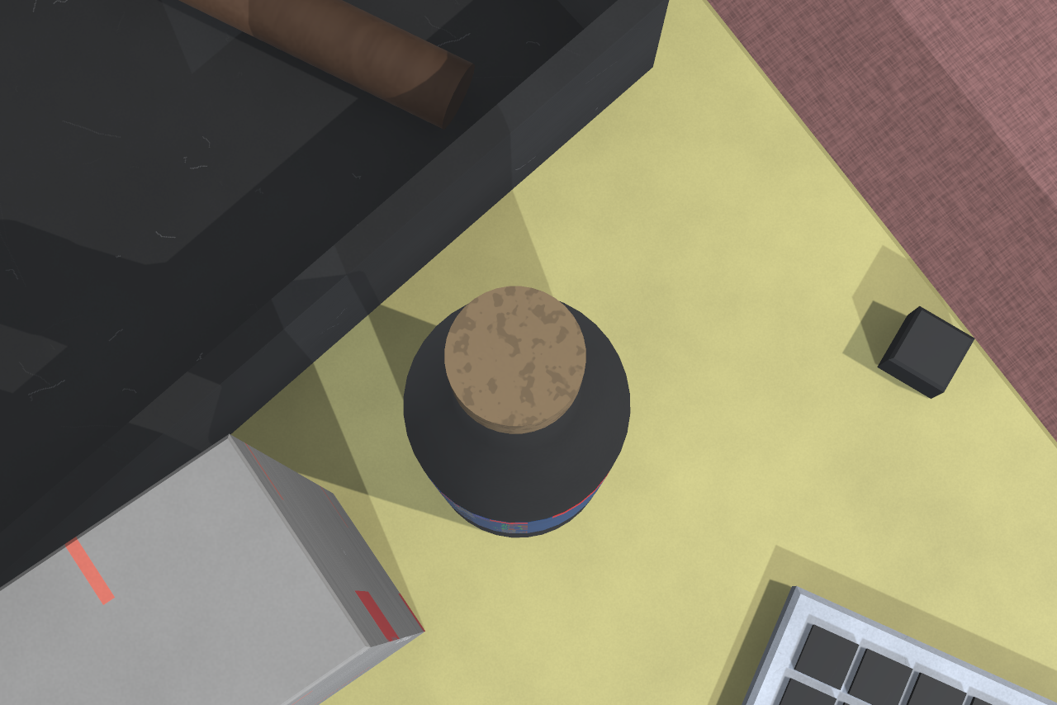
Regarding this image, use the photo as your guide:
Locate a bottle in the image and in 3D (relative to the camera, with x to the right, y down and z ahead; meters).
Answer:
(517, 410), at (-0.002, 0.012, 0.370)

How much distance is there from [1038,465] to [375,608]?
0.852ft

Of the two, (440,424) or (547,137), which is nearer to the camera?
(440,424)

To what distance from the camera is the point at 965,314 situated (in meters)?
1.531

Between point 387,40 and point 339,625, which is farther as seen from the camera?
point 387,40

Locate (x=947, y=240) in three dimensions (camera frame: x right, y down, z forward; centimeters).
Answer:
(36.7, -9.8, 154.0)

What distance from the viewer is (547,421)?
0.377 meters

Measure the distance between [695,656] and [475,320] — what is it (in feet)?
0.830

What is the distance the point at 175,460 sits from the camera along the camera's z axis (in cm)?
56.9

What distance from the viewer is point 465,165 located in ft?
1.764

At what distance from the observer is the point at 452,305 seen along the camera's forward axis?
0.608m

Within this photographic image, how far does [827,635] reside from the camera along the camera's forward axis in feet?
1.887

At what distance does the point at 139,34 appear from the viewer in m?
0.618

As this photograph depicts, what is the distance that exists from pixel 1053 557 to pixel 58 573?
1.159 ft

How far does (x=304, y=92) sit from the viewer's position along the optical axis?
2.018ft

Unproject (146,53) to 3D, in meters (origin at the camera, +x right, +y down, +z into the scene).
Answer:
(-0.134, -0.105, 0.617)

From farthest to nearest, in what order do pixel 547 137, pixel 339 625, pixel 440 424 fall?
pixel 547 137, pixel 440 424, pixel 339 625

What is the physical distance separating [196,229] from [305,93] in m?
0.061
